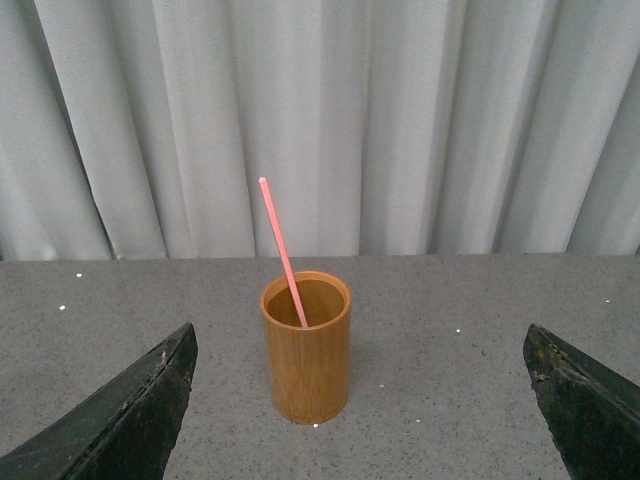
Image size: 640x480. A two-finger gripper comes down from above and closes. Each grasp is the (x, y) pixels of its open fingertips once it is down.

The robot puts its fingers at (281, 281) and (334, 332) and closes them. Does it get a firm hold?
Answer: No

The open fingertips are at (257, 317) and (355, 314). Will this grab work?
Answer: Yes

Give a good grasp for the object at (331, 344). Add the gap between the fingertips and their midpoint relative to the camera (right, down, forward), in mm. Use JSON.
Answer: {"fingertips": [[257, 307], [353, 301]], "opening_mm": 90, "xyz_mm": [-14, 56, 374]}

